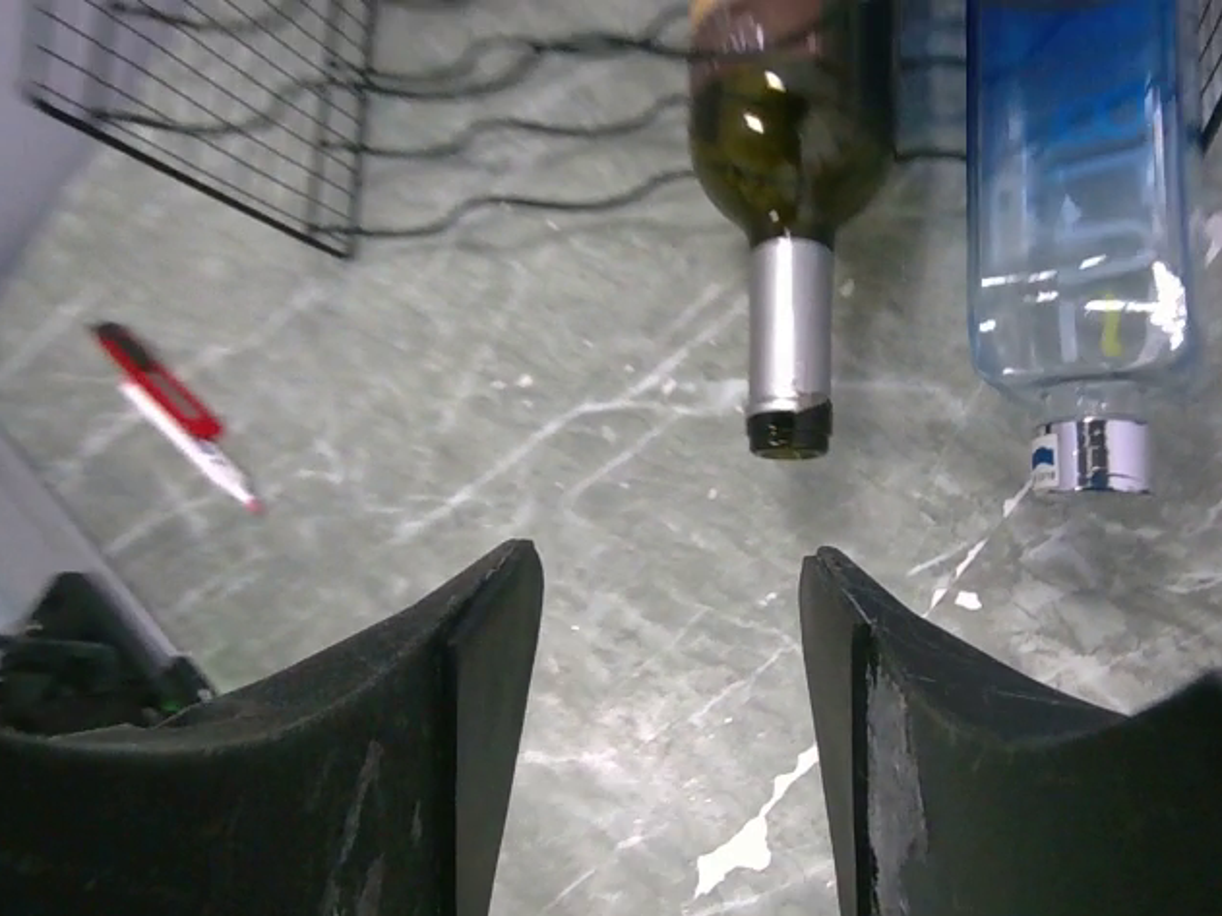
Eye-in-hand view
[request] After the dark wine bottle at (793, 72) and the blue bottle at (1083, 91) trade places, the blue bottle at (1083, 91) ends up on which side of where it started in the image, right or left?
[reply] Left
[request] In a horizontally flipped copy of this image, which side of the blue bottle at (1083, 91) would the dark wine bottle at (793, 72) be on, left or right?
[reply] Right
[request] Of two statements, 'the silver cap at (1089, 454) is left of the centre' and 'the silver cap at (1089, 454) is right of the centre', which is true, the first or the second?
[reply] The second
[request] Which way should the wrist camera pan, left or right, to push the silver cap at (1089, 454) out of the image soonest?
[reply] Left
